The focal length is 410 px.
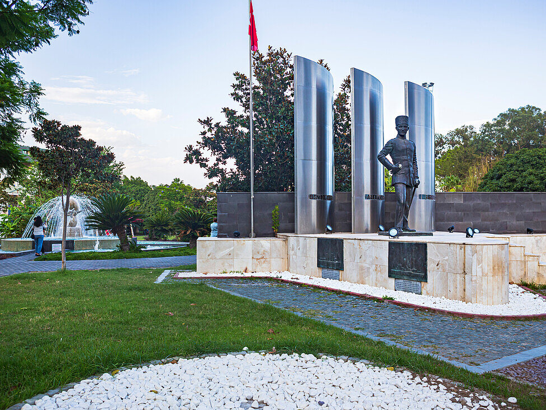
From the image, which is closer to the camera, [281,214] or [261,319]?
[261,319]

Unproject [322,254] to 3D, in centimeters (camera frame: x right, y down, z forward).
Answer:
(139, 139, 1145)

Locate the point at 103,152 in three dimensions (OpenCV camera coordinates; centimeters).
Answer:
(-1678, -521, 4062)

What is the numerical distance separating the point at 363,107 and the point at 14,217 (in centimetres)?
2446

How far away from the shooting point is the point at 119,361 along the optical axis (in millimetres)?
4286

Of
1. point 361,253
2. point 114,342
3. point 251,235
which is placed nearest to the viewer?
point 114,342

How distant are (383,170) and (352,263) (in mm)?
5565

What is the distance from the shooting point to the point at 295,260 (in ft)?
41.0

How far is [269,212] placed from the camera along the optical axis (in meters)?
14.4

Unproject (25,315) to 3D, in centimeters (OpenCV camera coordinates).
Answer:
(-398, 177, 659)

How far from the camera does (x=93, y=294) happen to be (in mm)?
8594

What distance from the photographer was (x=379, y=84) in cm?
1509

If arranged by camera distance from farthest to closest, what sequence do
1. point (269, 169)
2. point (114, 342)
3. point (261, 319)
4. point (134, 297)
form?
point (269, 169), point (134, 297), point (261, 319), point (114, 342)

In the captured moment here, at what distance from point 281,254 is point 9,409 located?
400 inches

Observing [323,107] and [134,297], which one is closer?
[134,297]

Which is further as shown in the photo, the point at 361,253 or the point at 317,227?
the point at 317,227

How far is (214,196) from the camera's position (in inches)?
912

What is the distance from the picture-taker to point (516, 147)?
1845 inches

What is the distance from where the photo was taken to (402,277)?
9.01 meters

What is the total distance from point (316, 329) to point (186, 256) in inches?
543

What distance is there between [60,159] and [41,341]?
8583mm

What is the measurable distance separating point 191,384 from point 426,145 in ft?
47.6

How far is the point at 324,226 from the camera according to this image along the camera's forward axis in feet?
46.1
